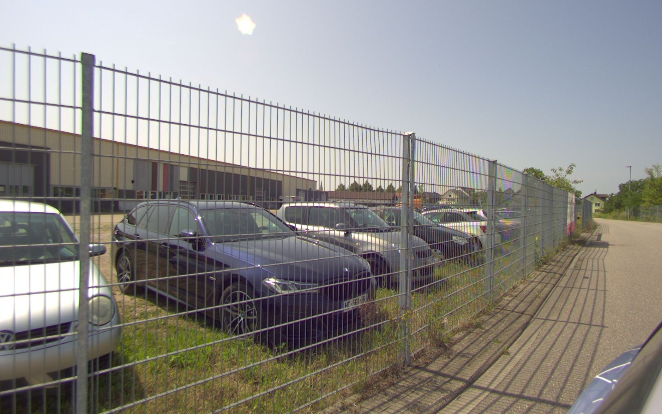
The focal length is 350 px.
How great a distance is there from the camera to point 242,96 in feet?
6.80

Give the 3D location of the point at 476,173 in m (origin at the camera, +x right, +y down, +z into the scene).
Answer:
(1.87, -0.42, 4.53)

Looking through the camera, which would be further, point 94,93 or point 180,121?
point 180,121

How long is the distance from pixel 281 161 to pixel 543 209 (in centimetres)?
876

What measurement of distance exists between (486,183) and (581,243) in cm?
1215

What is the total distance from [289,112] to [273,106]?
0.37 feet

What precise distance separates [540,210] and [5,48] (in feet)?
30.5

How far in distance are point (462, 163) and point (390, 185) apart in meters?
1.47

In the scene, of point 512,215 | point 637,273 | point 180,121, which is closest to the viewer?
point 180,121

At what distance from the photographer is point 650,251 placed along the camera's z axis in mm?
11908

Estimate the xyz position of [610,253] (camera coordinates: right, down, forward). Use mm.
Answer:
(8941, 1422, 11377)

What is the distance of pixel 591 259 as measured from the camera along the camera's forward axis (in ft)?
33.2

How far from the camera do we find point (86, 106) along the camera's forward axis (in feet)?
5.16

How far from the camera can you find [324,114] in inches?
100

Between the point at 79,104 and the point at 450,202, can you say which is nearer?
the point at 79,104

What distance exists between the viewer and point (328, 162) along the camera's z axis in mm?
2567

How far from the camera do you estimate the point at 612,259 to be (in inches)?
393

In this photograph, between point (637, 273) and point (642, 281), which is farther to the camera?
point (637, 273)

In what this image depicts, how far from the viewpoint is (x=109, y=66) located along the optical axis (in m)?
1.64

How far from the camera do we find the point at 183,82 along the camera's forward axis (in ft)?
6.10

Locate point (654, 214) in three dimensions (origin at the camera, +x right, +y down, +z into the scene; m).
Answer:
(41.31, 0.85, 45.34)

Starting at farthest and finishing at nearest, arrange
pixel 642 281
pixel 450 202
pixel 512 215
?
pixel 642 281, pixel 512 215, pixel 450 202

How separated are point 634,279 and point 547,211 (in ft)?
8.20
